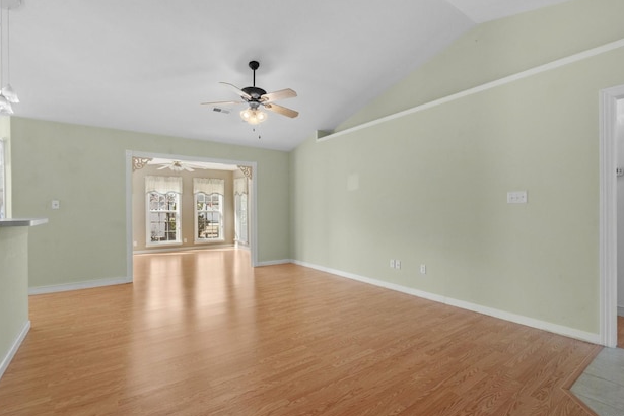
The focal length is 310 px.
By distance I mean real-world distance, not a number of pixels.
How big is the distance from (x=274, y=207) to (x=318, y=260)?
1.60 m

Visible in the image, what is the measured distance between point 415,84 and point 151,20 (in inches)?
136

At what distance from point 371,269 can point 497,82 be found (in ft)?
10.1

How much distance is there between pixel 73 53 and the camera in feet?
11.0

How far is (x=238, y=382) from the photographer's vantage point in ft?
7.09

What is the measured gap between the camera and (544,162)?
3.09 metres

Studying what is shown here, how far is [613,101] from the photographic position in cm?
269

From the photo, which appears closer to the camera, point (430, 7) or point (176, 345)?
point (176, 345)

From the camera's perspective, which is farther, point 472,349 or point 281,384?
point 472,349

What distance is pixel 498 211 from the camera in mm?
3436

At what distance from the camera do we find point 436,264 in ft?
13.4

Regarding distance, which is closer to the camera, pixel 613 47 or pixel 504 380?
pixel 504 380

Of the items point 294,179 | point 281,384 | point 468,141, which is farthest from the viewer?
point 294,179

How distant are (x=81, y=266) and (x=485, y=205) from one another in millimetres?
5898

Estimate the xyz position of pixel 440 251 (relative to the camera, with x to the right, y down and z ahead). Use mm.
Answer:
(1691, 566, 4033)

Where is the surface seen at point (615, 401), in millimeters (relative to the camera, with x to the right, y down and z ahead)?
(1911, 1218, 1936)

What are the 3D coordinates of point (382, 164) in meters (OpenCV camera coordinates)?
(1.11, -0.68, 4.86)

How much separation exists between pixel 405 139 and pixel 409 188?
0.72m

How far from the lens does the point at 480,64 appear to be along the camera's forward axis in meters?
3.76

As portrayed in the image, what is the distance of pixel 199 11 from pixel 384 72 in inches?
104

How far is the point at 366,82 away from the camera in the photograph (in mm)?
4695

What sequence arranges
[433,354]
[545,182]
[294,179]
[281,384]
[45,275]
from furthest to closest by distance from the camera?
[294,179] > [45,275] > [545,182] > [433,354] > [281,384]

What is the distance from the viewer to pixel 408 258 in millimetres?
4448
